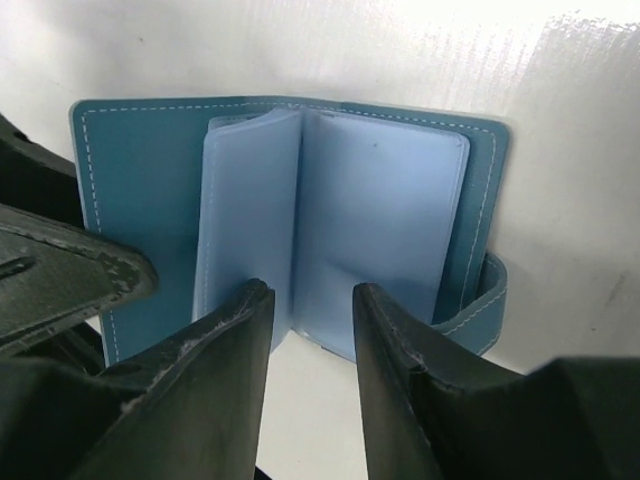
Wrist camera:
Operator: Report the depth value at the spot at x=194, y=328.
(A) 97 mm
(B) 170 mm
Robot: (A) 97 mm
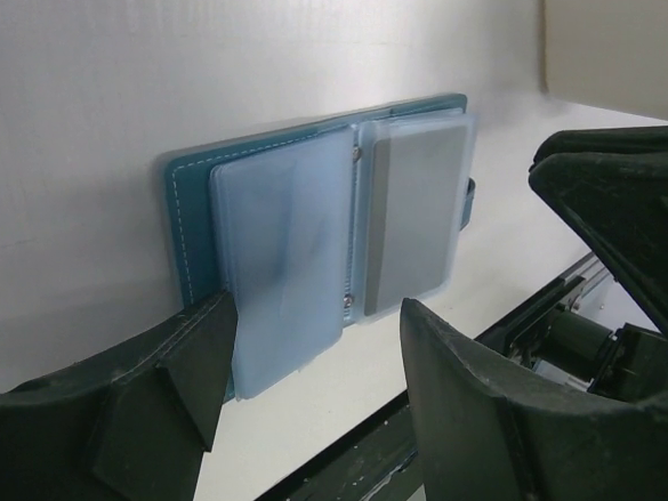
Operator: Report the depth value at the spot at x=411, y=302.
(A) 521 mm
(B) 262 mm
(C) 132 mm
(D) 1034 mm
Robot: (C) 132 mm
